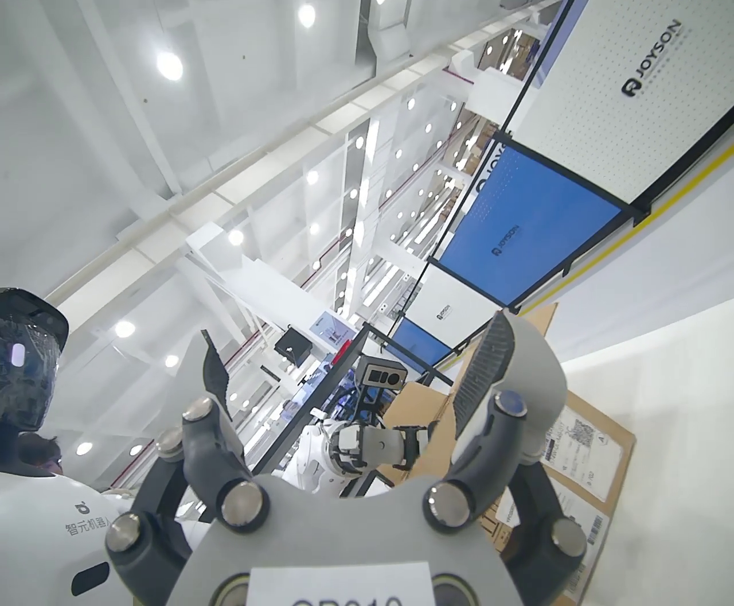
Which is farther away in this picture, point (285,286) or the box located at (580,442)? Point (285,286)
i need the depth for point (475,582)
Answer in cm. 4.9 centimetres
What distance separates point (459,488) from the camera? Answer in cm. 6.0 centimetres
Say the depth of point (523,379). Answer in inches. 3.0 inches
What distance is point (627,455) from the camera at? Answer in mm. 324 millimetres
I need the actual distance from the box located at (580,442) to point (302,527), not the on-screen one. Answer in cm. 42.2 centimetres
